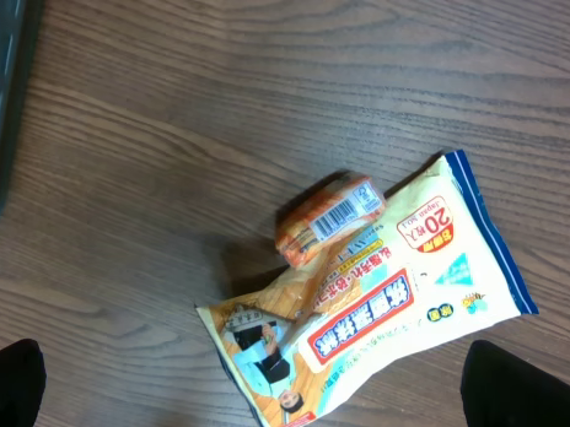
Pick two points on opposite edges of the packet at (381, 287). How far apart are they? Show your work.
Physical size ≈ 22.0 cm
Opposite edges: (224, 366), (497, 231)
Apparent size = √((497 - 224)² + (366 - 231)²) = 305 px
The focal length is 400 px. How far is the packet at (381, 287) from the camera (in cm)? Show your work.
Depth = focal length × physical size / apparent size = 400 × 22.0 / 305 = 28.9 cm
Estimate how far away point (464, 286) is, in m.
0.292
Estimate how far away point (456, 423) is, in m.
0.332
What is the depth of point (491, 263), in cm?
28.7
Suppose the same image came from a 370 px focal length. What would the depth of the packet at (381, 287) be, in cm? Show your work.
Depth = focal length × physical size / apparent size = 370 × 22.0 / 305 = 26.7 cm
